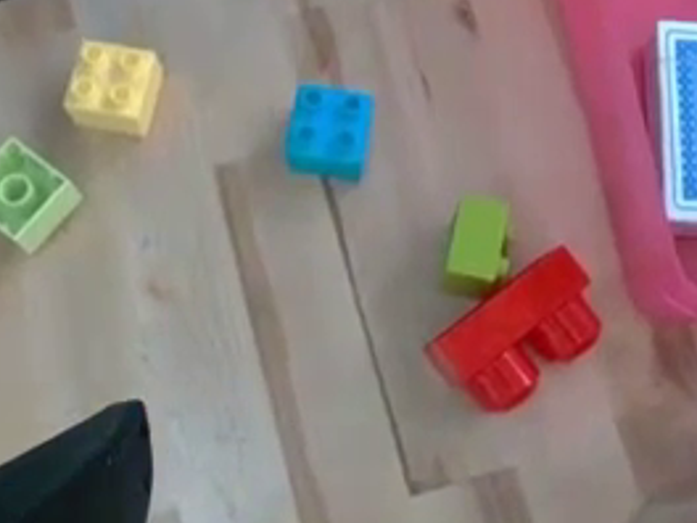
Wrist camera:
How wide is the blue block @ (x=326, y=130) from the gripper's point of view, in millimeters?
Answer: 34 millimeters
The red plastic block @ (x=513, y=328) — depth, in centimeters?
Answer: 32.2 centimeters
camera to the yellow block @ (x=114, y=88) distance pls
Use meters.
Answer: 0.353 meters
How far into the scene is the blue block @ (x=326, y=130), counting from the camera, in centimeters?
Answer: 35.2 centimeters
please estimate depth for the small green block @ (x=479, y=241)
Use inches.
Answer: 13.0 inches
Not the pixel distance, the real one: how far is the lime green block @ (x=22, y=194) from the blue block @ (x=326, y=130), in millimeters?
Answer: 125 millimeters
